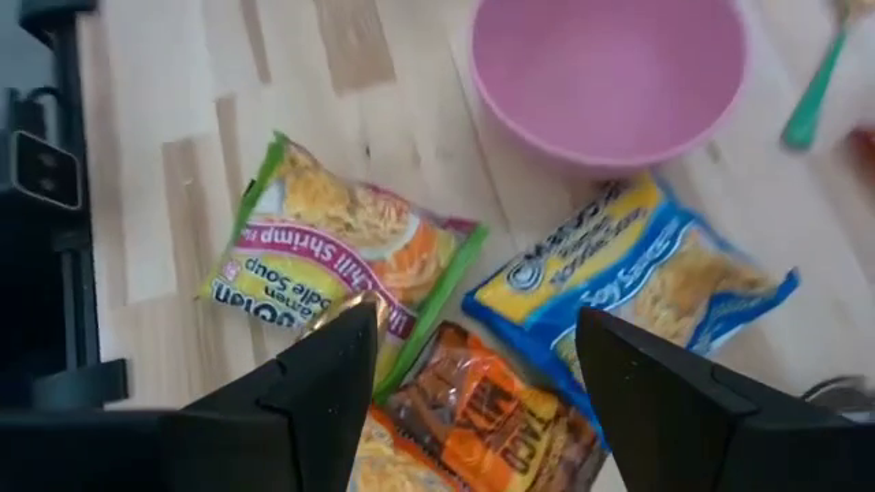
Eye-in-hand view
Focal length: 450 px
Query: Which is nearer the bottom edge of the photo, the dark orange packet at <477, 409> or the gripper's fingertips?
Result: the dark orange packet at <477, 409>
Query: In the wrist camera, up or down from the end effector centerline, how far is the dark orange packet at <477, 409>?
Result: down: 10.9 cm
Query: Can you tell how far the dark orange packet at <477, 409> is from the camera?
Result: approximately 24.0 cm
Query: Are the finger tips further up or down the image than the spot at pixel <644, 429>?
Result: up
